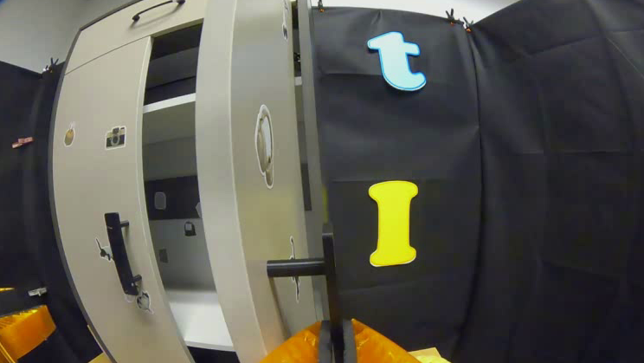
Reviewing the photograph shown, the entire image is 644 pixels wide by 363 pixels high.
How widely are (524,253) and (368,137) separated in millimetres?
606

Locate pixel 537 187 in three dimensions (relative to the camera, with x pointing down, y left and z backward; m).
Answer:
(0.009, -0.597, -0.602)

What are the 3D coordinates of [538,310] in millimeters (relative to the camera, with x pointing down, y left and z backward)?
(406, -617, -524)

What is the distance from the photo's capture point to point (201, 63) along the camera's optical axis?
0.320 ft

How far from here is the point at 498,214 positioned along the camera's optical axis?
2.426 feet

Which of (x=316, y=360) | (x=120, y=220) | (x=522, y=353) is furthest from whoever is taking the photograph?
(x=522, y=353)

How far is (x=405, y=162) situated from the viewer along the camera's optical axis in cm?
77.6

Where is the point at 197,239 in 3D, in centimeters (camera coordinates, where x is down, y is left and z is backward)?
(16.2, 31.5, -63.7)

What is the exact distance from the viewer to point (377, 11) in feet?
2.723

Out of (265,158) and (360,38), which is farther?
(360,38)

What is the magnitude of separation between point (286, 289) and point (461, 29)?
1.175m

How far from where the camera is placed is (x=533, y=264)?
581 mm

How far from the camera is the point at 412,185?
0.775 metres

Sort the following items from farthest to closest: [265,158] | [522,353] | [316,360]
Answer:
[522,353] > [265,158] > [316,360]

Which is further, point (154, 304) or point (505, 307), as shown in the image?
point (505, 307)

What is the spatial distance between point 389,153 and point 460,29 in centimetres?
69.9

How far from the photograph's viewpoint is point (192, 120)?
452mm

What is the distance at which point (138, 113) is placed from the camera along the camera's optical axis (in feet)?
1.027

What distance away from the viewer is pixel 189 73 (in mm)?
555

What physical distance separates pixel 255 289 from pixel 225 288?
0.013m

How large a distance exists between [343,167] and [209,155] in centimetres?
67.1

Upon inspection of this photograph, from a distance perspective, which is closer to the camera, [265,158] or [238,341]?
[238,341]

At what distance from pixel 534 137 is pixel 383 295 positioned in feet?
2.296
